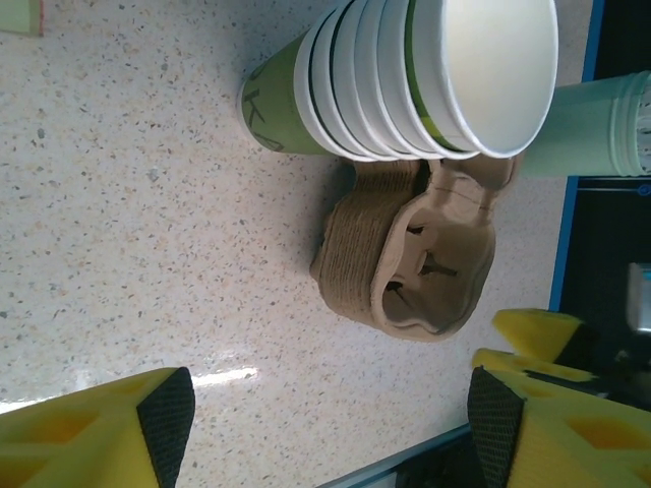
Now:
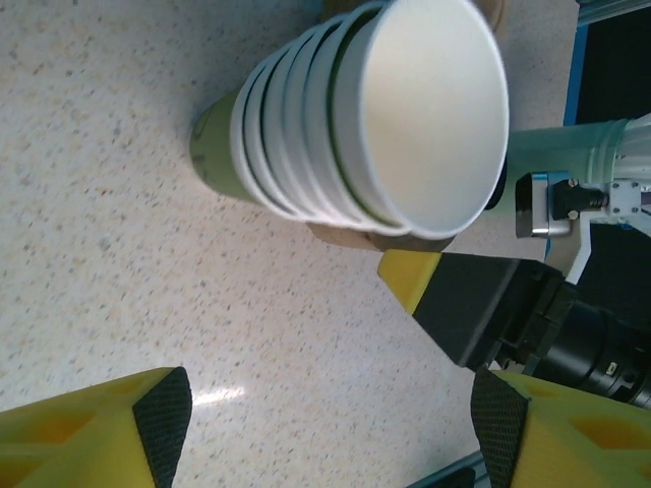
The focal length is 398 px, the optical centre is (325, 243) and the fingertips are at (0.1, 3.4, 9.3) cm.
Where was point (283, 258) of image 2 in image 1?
[314, 203]
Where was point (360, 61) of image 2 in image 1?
out of view
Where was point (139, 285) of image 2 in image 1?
[184, 218]
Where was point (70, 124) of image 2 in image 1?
[122, 57]
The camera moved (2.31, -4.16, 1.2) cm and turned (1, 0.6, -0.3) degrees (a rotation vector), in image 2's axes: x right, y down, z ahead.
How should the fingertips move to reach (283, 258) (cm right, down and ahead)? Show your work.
In image 1: (314, 203)
Lens distortion: small
With the camera's turn undone = (314, 203) rotated by (-1, -0.6, 0.3) degrees = (310, 210)
Shift in y = 210 - 258 = -48 px
Pixels from centre = 210 - 243 = -33 px
Depth = (focal length × move down - pixels from centre × move ahead) / shift = (398 × (-4.16) - (-33) × 1.2) / (-48) = (-1655.68 - (-39.6)) / (-48) = -1616.08 / (-48) = 33.7 cm
Right of the camera = (x - centre x) × depth / focal length = (283 - 325) × 33.7 / 398 = -3.6 cm
Down from the camera = (y - centre y) × depth / focal length = (258 - 243) × 33.7 / 398 = 1.3 cm
From the fingertips = (right, down, depth) - fingertips = (-3.6, 1.3, 33.7) - (0.1, 3.4, 9.3) = (-3.7, -2.1, 24.4) cm
Between the fingers? no
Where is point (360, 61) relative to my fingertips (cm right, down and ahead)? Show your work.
In image 1: out of view, so can't triangulate
Depth by eye ≈ 12.0 cm
Right of the camera = (x - centre x) × depth / focal length = (360 - 325) × 12.0 / 398 = 1.1 cm
Down from the camera = (y - centre y) × depth / focal length = (61 - 243) × 12.0 / 398 = -5.5 cm
From the fingertips = (right, down, depth) - fingertips = (1.1, -5.5, 12.0) - (0.1, 3.4, 9.3) = (1.0, -8.9, 2.7) cm
Between the fingers? no
